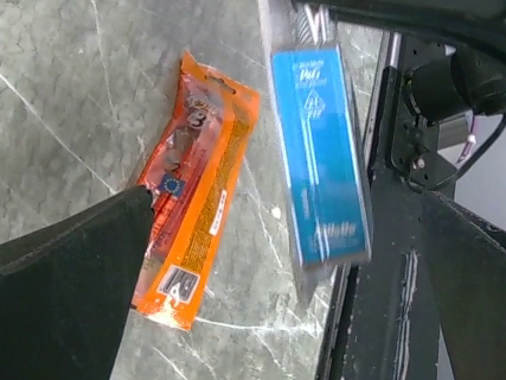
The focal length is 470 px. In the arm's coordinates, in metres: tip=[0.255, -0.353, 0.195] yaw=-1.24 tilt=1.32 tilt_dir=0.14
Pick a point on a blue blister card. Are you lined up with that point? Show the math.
Blue blister card: at (321, 158)
Spot straight below the gripper: (284, 199)
Gap right in the image ≈ 0.001 m
Gap up in the image ≈ 0.009 m
Image right, in the arm's axes = (cos(yaw), sin(yaw)) = (cos(-1.24), sin(-1.24)) = (0.325, -0.946)
Image up, in the arm's axes = (-sin(yaw), cos(yaw)) = (0.946, 0.325)
Move = gap right × image right + gap up × image up = 0.001 × (0.325, -0.946) + 0.009 × (0.946, 0.325) = (0.009, 0.002) m
Target = tip + move = (0.255, -0.353) + (0.009, 0.002) = (0.264, -0.351) m
Length of the move = √(0.009² + 0.002²) = 0.009 m
Lined up (within 0.02 m)? 0.009 < 0.02, so yes
